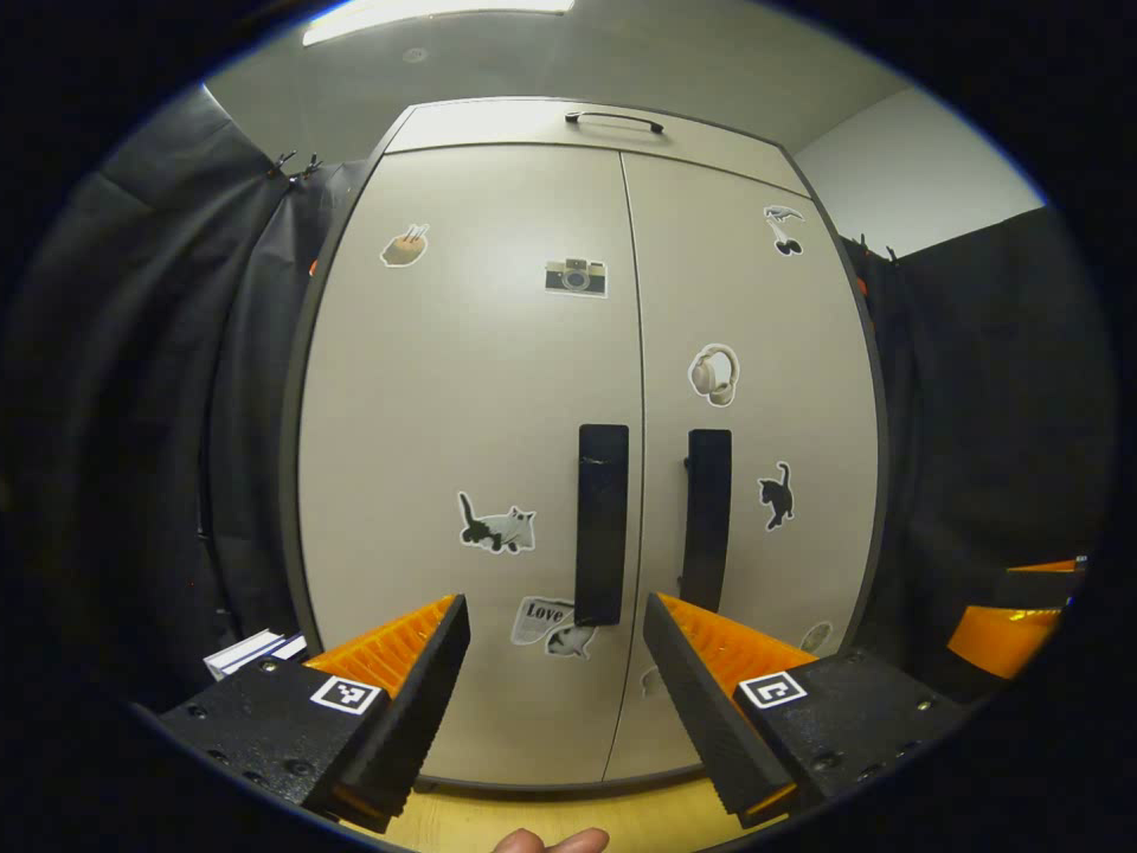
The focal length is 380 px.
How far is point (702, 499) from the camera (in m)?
0.226
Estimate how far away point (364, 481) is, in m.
0.240
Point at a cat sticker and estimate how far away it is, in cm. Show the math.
Location: (499, 534)
Endpoints: (463, 518), (534, 537)
Size in pixels = √((534 − 463)² + (537 − 518)²) = 73 px
True size ≈ 5.0 cm
Distance = focal length × true size / size in pixels = 380 × 5.0 / 73 = 26.0 cm
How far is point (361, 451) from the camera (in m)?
0.242
